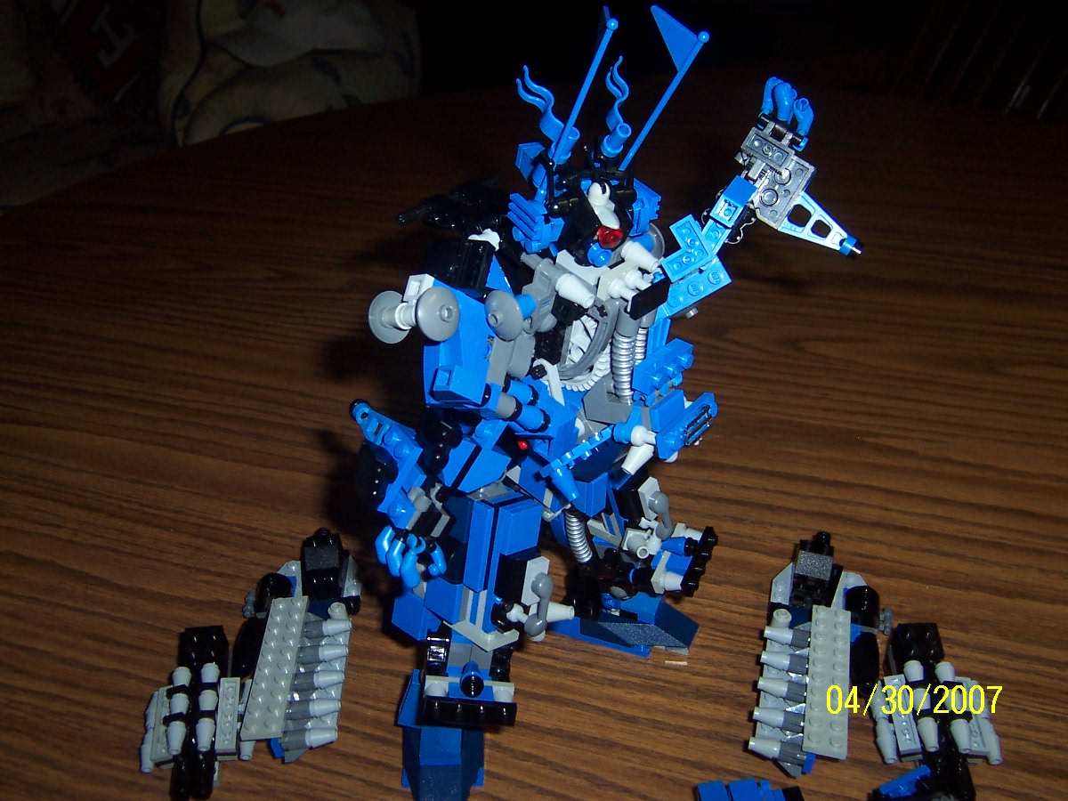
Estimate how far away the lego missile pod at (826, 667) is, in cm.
48.4
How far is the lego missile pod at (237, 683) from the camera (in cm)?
50.4
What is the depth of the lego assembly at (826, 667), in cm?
48.4
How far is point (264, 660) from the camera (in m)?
0.49
